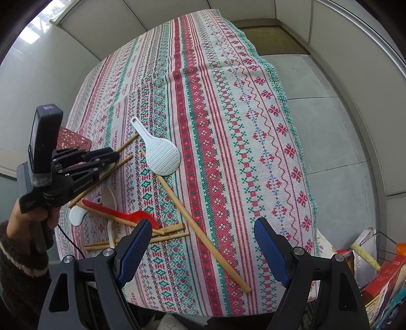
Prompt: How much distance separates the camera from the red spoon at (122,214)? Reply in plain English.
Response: The red spoon at (122,214) is at a depth of 0.203 m.

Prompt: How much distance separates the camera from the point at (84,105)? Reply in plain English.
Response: The point at (84,105) is at a depth of 0.349 m.

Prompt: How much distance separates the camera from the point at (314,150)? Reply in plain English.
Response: The point at (314,150) is at a depth of 0.433 m.

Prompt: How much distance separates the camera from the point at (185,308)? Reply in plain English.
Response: The point at (185,308) is at a depth of 0.161 m.

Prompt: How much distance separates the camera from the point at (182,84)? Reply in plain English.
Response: The point at (182,84) is at a depth of 0.226 m.

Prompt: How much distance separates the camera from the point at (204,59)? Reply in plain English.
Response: The point at (204,59) is at a depth of 0.229 m.

